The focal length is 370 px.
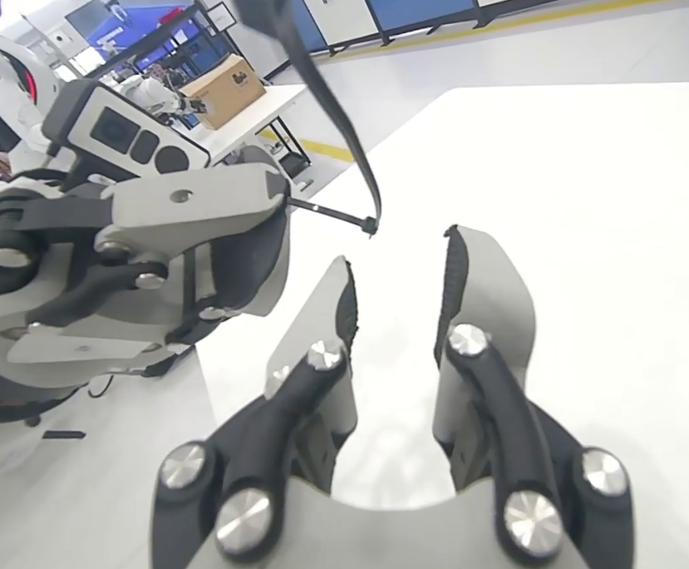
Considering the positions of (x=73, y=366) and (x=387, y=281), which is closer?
(x=73, y=366)

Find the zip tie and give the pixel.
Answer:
(328,106)

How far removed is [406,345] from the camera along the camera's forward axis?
0.329 metres

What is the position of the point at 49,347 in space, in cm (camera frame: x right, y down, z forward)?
(-9.3, 1.9, 14.7)

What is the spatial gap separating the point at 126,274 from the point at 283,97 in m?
1.751

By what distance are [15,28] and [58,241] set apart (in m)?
5.606

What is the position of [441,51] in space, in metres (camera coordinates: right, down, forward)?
(0.751, -1.808, 2.632)

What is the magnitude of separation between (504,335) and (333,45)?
16.809 feet

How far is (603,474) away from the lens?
62 millimetres

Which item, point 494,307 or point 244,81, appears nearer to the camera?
point 494,307

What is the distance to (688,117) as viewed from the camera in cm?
28.1

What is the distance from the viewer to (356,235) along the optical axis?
48.2 centimetres

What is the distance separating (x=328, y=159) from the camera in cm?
245.3

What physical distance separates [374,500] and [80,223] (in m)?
0.234

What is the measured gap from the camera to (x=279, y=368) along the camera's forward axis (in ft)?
0.294

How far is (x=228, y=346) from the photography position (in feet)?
1.615

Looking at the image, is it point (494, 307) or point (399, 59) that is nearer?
point (494, 307)

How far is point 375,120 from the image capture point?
8.226 feet
